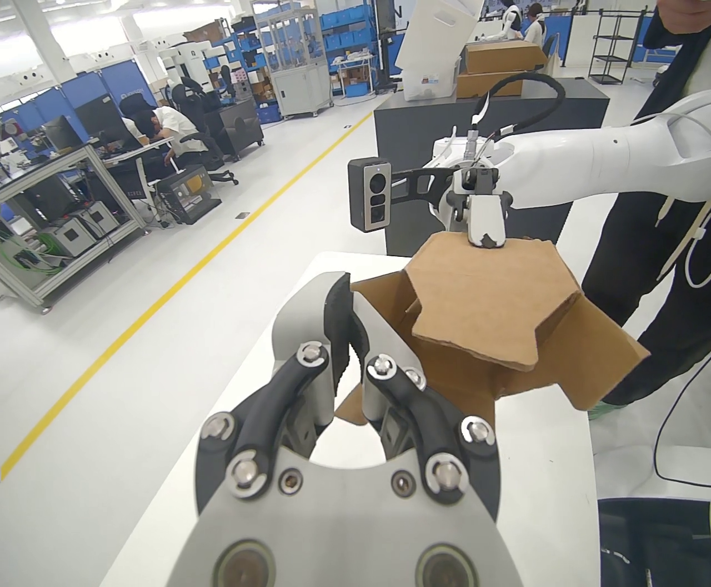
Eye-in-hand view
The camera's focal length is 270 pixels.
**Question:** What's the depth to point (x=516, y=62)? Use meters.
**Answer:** 0.76 meters.

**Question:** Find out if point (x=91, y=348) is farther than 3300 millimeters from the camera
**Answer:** No.

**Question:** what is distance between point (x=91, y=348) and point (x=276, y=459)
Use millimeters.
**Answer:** 2295 millimeters.

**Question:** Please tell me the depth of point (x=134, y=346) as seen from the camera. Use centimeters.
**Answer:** 157 centimeters.

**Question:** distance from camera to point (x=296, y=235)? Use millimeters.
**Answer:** 2119 millimeters.

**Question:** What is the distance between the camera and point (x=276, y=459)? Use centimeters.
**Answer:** 6 centimeters.

